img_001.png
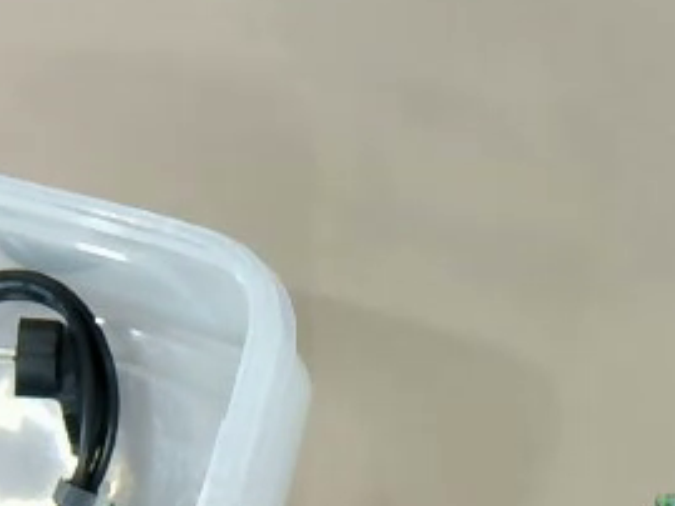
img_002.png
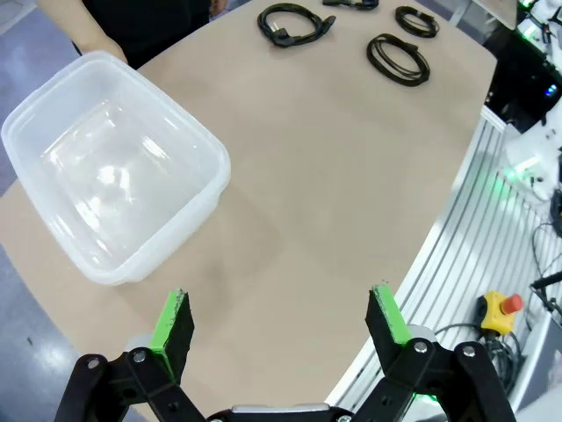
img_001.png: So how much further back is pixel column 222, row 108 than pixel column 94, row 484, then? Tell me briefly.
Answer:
Close to 10.4 cm.
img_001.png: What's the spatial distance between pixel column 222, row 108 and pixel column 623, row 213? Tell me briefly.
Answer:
The distance is about 21.5 cm.
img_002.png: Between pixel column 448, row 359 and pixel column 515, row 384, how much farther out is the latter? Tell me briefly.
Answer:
Around 40.9 cm, I think.
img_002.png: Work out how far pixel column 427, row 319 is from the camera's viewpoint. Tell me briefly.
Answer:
It's roughly 57.5 cm from the lens.
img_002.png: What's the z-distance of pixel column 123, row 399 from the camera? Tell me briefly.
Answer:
Approximately 8.9 cm.
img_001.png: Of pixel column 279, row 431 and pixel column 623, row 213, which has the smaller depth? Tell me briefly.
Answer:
Pixel column 279, row 431, I think.
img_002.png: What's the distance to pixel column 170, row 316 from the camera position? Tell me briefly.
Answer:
11.7 cm, roughly.
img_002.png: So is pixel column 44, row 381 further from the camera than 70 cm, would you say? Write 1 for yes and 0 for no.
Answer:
1
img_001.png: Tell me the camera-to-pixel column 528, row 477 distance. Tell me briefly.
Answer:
Estimated at 37.3 cm.
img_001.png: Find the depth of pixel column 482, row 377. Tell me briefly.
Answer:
About 39.4 cm from the camera.
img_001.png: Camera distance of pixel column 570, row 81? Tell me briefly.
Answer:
About 43.3 cm from the camera.
